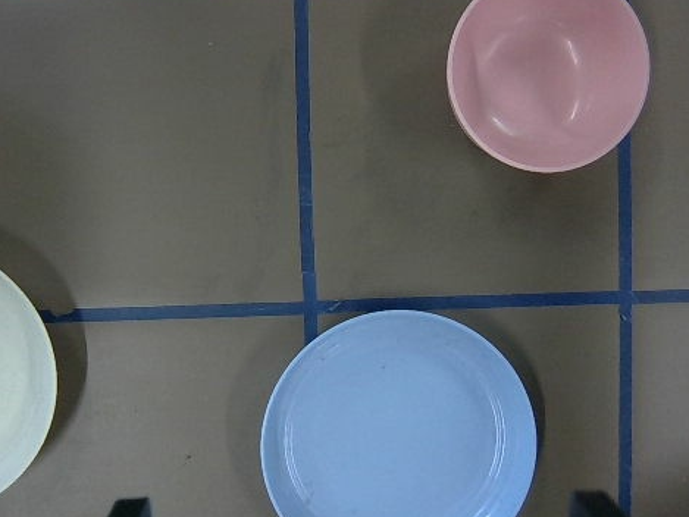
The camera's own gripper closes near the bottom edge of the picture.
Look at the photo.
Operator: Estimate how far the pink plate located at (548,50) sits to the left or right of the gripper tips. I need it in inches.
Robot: Right: 6.5 in
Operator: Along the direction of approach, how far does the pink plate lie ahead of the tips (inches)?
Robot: Roughly 13.9 in
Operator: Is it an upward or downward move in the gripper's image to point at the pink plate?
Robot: Up
